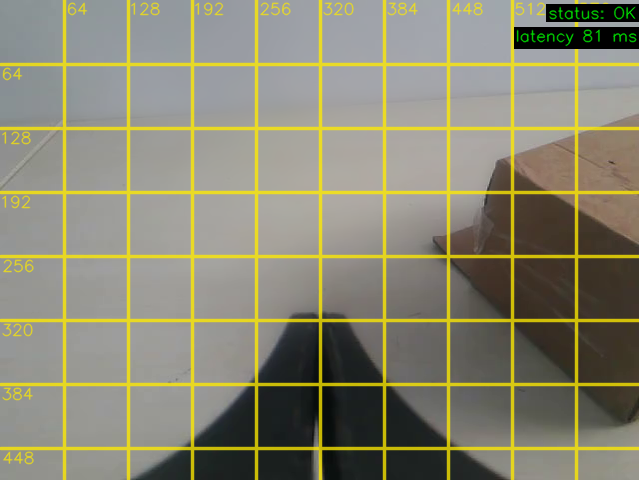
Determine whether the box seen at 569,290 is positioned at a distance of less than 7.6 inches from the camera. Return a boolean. false
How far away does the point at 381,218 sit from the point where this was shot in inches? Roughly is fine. roughly 18 inches
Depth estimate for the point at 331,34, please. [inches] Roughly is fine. roughly 24 inches
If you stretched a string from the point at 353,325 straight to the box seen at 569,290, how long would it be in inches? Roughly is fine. roughly 5 inches
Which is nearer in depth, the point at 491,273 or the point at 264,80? the point at 491,273
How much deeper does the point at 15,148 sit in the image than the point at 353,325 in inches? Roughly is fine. roughly 11 inches
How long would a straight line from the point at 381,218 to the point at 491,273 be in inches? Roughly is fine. roughly 5 inches
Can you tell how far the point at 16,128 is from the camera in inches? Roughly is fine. roughly 27 inches
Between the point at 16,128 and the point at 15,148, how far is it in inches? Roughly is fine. roughly 3 inches
